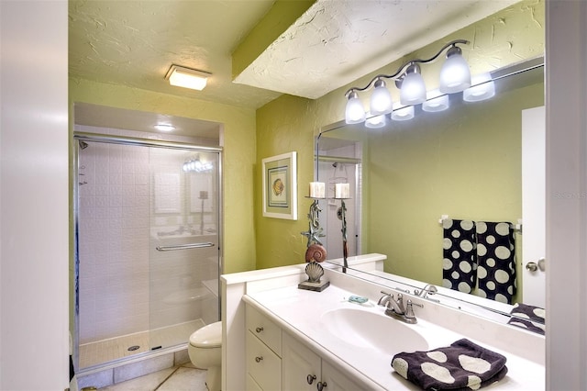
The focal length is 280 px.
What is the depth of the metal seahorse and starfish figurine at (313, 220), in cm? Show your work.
Edge pixels: (314, 199), (319, 244)
Real span ≈ 30.2 cm
Apparent span = √((319 - 314)² + (244 - 199)²) = 45 px
Distance from the camera = focal length · real span / apparent span = 280 · 30.2 / 45 = 187.9 cm
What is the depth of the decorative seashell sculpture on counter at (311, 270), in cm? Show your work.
Edge pixels: (321, 244), (310, 290)
Real span ≈ 28.9 cm
Apparent span = √((321 - 310)² + (290 - 244)²) = 47 px
Distance from the camera = focal length · real span / apparent span = 280 · 28.9 / 47 = 172.2 cm
